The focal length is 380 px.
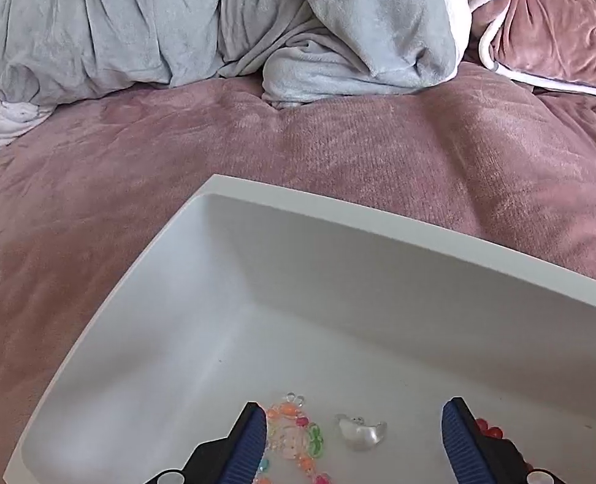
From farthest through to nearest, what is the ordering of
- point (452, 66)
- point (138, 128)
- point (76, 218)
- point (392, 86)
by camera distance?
point (138, 128), point (392, 86), point (452, 66), point (76, 218)

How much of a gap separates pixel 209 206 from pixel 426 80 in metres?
0.386

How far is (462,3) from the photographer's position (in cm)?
40.2

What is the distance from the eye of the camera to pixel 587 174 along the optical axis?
32.2 cm

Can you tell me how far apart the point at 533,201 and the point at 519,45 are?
0.420 m

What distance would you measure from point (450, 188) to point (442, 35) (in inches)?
9.30

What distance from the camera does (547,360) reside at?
0.147 metres

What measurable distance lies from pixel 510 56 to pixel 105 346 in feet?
2.230

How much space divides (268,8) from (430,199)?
15.11 inches

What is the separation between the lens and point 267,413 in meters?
0.202

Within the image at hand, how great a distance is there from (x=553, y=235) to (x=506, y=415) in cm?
15.4

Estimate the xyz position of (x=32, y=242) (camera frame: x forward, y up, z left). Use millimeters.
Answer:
(357, 17, 306)

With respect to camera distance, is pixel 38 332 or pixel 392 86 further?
pixel 392 86

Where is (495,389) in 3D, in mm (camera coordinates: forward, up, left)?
(186, -84, -115)

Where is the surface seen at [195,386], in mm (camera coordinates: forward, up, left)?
(220, -88, 67)

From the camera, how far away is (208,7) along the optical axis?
511mm

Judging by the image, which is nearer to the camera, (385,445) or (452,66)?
(385,445)

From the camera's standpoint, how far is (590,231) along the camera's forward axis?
252 mm

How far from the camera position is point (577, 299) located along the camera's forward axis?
11.6 cm

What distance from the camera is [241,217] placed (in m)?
0.193

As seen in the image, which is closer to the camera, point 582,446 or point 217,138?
point 582,446

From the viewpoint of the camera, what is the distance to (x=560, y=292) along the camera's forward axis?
12.0 cm

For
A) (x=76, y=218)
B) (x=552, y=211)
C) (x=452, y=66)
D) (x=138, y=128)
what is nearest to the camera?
(x=552, y=211)
